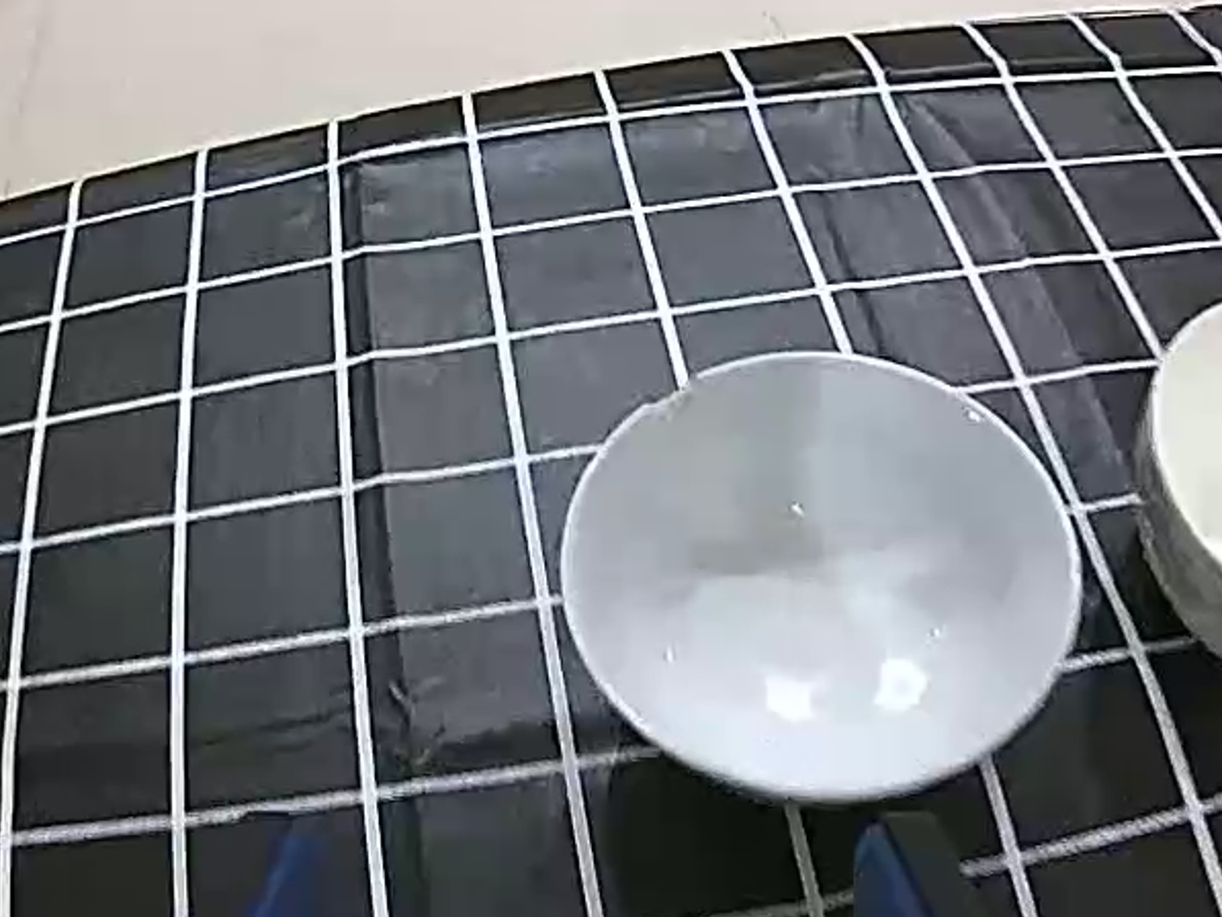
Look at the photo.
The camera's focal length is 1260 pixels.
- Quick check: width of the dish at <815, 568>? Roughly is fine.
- 5 in
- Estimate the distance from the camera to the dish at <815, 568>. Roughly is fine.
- 12 in
